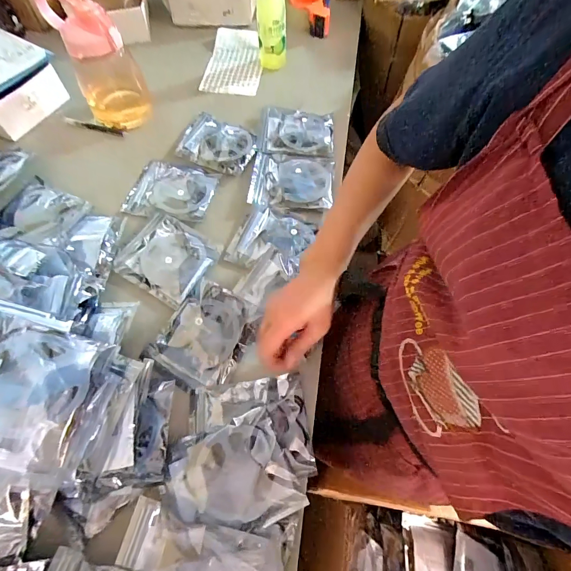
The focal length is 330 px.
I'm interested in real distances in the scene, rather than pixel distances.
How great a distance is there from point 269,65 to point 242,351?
693 mm

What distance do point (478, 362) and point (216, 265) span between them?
1.296ft

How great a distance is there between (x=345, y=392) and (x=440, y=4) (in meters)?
0.87

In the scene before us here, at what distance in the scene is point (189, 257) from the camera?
522 mm

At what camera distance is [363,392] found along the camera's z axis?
15.67 inches

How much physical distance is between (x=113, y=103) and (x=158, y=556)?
29.94 inches

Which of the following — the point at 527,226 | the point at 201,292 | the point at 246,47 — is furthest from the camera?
the point at 246,47

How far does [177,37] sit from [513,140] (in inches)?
36.53

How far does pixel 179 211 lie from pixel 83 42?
1.034 feet

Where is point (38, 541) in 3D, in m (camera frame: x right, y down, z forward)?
(-0.265, 0.274, 0.356)

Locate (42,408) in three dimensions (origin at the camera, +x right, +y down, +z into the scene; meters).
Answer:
(-0.242, 0.122, 0.330)

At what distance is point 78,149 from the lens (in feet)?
2.18

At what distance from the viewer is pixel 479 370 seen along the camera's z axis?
0.21 meters

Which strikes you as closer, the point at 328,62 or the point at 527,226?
the point at 527,226

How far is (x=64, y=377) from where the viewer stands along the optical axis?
35.1 centimetres

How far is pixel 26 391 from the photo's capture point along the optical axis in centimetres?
33.0

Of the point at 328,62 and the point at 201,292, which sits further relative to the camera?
the point at 328,62

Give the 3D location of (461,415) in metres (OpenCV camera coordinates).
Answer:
(0.142, 0.105, 0.268)

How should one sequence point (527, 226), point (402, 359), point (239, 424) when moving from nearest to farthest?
point (527, 226) → point (402, 359) → point (239, 424)

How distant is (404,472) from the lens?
38.9 centimetres

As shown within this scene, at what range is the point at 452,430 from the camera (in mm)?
272

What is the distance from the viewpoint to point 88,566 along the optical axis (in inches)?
13.66
